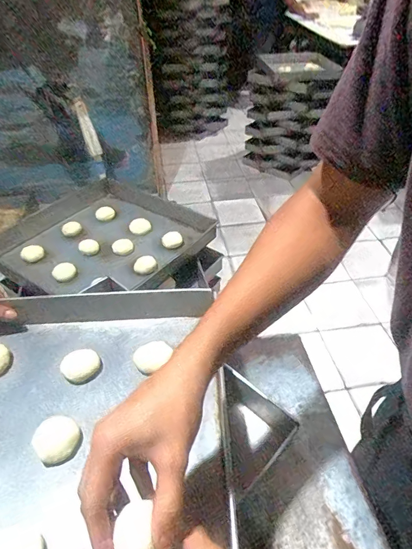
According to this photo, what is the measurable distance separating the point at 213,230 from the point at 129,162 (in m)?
1.328

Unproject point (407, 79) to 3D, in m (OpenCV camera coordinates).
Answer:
(0.135, -0.131, 0.253)

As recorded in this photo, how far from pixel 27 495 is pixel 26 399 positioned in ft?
0.442

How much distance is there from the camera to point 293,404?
66.7cm

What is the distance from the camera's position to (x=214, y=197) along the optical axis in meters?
2.469

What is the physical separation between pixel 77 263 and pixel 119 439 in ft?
2.492

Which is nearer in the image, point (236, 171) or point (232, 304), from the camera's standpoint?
point (232, 304)

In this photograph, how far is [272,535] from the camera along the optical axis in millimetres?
529

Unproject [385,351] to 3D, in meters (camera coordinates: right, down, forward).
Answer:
(0.769, 0.331, 1.623)

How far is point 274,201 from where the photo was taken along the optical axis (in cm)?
256.9

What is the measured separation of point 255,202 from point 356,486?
6.700ft

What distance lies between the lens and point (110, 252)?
1.049 meters

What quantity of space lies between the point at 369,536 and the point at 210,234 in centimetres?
71.5

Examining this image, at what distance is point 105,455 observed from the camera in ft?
1.001

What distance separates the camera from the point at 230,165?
2692 mm

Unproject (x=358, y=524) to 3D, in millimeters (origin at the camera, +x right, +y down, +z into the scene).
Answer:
(213, 351, 530)

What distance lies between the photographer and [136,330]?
64.0 centimetres

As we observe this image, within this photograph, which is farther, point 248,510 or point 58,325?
point 58,325

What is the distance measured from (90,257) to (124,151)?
119.1 cm

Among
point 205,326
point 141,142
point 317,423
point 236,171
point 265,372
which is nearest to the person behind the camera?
point 205,326

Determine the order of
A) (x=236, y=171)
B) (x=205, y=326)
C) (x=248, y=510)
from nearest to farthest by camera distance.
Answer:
(x=205, y=326)
(x=248, y=510)
(x=236, y=171)

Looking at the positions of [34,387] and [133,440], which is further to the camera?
[34,387]

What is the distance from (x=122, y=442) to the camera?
31.0 cm
